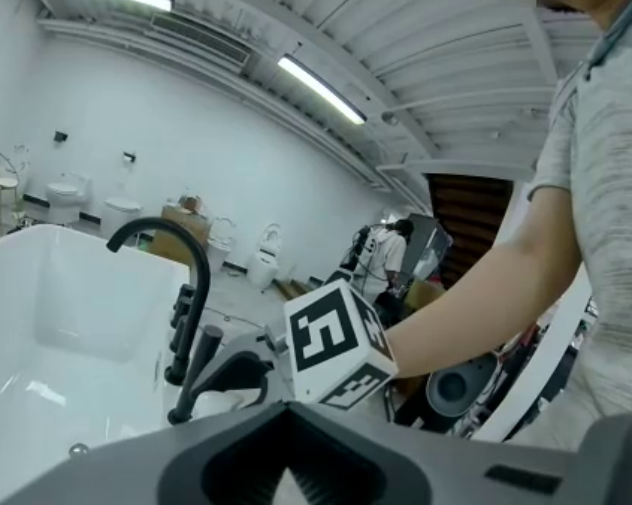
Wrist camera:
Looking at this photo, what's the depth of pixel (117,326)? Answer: 2.5 feet
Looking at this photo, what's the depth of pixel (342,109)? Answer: 8.5 feet
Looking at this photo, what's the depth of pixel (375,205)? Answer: 15.9 feet
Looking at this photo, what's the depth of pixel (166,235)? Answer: 7.7 feet
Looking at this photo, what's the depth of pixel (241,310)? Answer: 7.4 feet
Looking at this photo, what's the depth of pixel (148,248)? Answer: 7.5 feet
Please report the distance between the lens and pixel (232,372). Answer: 0.6 feet
